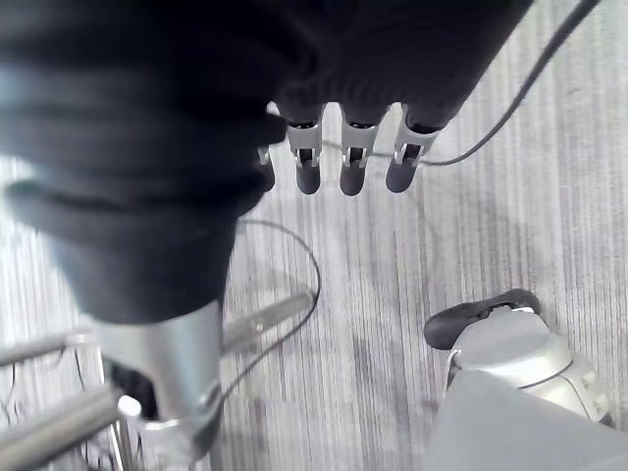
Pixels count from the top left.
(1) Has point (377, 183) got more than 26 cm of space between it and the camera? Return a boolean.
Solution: True
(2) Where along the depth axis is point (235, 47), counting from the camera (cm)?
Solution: Looks like 5.1 cm.
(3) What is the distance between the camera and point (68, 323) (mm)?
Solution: Point (68, 323) sits about 674 mm away.
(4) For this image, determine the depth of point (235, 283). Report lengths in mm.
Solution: Somewhere near 579 mm.
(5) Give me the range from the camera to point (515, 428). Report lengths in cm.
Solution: That's 16.2 cm.
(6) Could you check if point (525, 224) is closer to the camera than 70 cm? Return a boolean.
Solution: True
